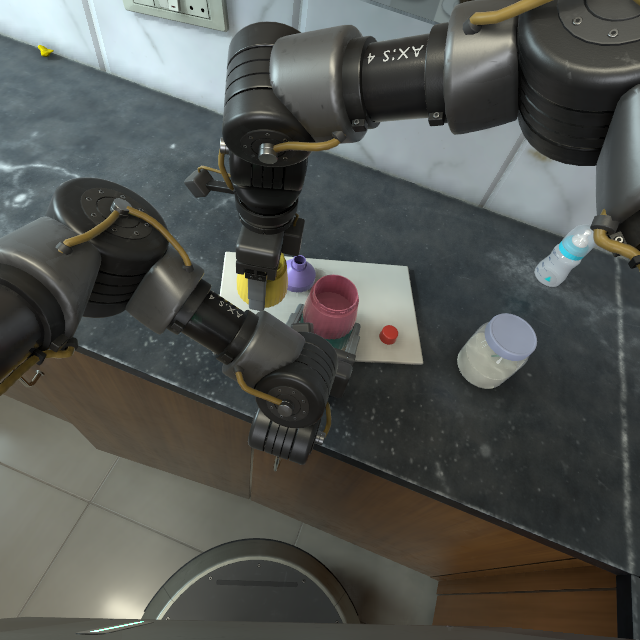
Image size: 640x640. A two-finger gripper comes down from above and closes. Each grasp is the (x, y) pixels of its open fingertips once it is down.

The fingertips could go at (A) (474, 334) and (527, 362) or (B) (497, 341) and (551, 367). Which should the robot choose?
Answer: A

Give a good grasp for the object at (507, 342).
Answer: [[479, 323], [527, 365]]

